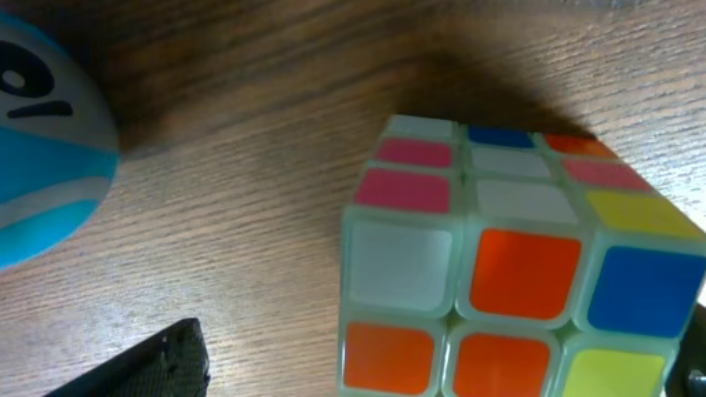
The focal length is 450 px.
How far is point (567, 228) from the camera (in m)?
0.066
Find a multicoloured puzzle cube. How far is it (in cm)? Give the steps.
Location: (527, 263)
Opposite edges: (342, 272), (702, 281)
Size in the image = √((702 − 342)² + (281 − 272)²) = 360 px
True size ≈ 5.4 cm
Depth = focal length × true size / size in the image = 450 × 5.4 / 360 = 6.8 cm
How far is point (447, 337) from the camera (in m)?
0.073
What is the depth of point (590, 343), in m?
0.072
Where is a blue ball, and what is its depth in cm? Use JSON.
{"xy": [43, 126], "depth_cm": 8.8}
